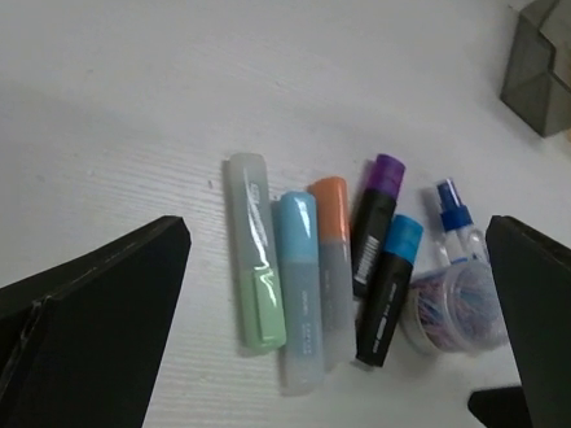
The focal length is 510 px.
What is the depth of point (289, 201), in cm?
31.9
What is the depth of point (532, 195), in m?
0.496
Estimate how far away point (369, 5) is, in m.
0.448
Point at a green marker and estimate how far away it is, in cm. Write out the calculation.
Location: (258, 279)
Opposite edges: (245, 153), (266, 350)
Size in the image = √((266 - 245)² + (350 - 153)²) = 198 px
Actual size ≈ 12.0 cm
Distance from the camera = focal length × actual size / size in the image = 510 × 12.0 / 198 = 30.9 cm
